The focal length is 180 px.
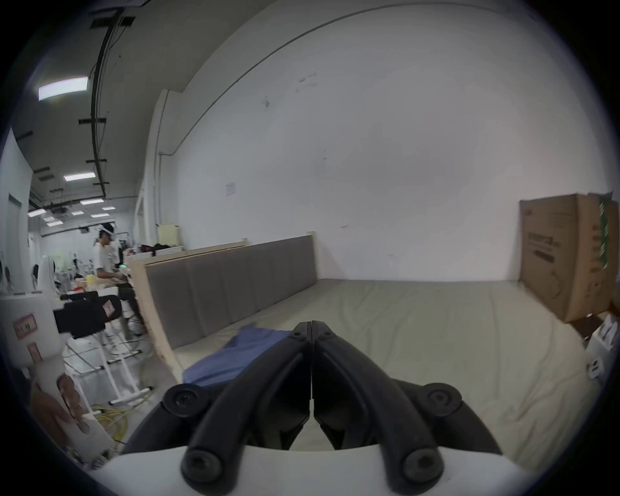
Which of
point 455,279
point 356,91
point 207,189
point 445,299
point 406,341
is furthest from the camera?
point 207,189

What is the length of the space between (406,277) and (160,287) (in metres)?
1.34

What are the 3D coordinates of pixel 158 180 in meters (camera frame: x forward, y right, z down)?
(3.204, -3.643, -1.633)

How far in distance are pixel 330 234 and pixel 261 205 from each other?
814 millimetres

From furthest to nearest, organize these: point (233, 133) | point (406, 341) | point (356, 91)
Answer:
point (233, 133) > point (356, 91) > point (406, 341)

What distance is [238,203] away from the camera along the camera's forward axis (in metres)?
1.98

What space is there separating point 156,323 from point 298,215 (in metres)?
1.27

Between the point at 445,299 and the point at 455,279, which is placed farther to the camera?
the point at 455,279

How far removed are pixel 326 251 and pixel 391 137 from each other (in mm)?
974

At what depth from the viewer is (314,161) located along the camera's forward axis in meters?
1.36

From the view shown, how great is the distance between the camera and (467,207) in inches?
32.23

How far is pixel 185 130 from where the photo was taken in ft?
8.95

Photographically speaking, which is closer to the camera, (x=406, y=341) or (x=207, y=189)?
(x=406, y=341)

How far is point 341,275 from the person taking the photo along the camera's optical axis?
4.540ft

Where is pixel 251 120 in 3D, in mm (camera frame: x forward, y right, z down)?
(1705, -673, -1472)

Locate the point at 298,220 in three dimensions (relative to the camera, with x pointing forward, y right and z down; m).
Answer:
(1.538, -0.100, -0.240)

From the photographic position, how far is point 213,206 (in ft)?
7.64

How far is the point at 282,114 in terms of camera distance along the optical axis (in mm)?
1463

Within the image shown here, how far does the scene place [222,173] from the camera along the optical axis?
211.8 cm

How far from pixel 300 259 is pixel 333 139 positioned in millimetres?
947

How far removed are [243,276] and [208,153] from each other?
2499mm

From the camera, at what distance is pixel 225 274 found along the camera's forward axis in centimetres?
78.8
